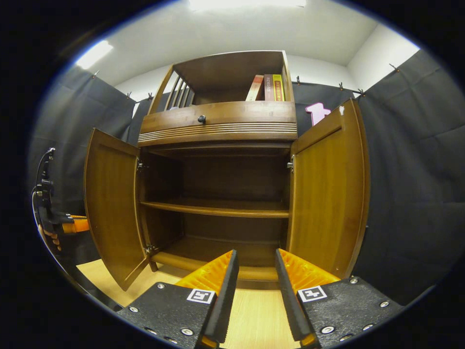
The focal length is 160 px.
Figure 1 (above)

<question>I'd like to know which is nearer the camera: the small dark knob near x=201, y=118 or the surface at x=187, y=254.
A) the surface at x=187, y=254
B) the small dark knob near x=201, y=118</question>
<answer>B</answer>
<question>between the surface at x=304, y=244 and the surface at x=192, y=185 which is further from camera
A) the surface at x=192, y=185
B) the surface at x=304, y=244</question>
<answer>A</answer>
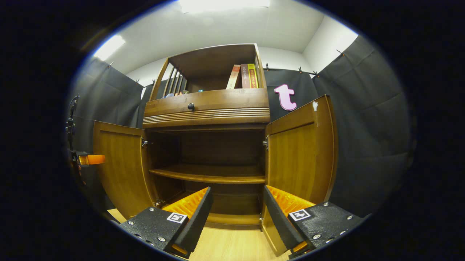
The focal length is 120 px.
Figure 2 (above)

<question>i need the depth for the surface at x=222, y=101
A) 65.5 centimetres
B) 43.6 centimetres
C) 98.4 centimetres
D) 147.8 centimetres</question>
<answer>B</answer>
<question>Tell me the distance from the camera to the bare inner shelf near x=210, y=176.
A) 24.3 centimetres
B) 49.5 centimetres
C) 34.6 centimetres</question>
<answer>B</answer>
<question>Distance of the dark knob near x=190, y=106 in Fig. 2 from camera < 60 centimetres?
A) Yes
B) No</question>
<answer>A</answer>
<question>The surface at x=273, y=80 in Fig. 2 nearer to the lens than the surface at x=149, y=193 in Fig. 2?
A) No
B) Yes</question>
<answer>A</answer>
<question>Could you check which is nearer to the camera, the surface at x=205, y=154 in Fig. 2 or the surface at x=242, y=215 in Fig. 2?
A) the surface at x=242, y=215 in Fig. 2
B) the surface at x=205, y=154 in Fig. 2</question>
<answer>A</answer>
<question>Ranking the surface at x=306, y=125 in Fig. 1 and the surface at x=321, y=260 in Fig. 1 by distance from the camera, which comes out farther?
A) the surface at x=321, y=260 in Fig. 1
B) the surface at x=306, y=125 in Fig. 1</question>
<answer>B</answer>
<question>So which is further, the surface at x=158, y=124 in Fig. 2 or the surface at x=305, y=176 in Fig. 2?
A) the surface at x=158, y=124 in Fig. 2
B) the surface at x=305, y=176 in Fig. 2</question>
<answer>A</answer>
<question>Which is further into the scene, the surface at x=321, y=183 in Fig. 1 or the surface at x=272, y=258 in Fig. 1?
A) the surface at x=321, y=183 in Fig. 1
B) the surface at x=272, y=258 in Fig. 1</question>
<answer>B</answer>
